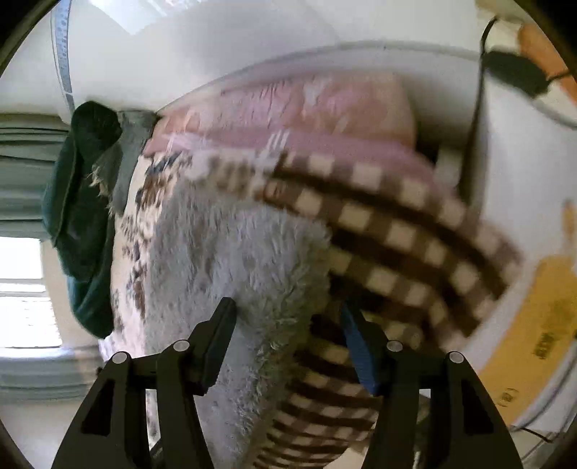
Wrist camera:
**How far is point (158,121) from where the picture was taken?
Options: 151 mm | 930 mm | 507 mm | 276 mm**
507 mm

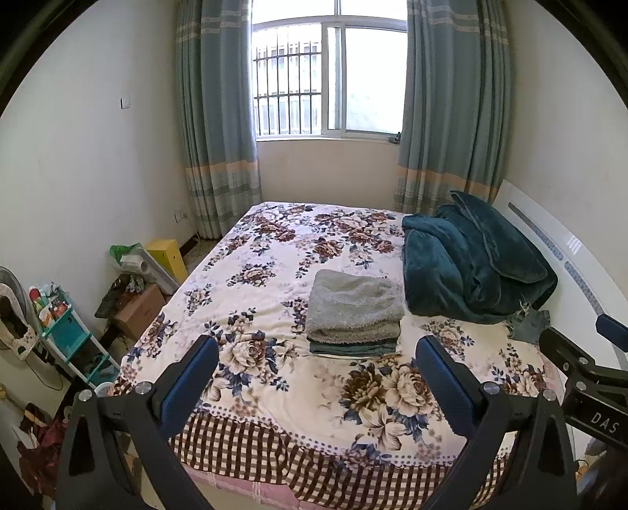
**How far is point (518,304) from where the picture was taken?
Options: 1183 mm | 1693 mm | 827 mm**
827 mm

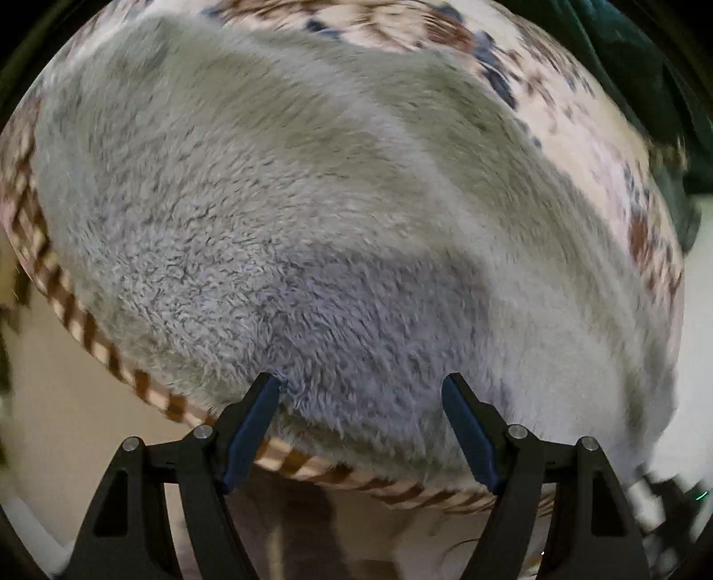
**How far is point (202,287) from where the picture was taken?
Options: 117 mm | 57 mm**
117 mm

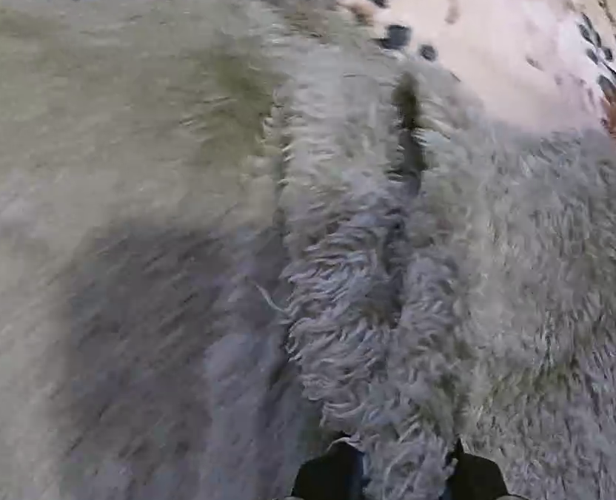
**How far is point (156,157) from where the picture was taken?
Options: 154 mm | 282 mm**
154 mm

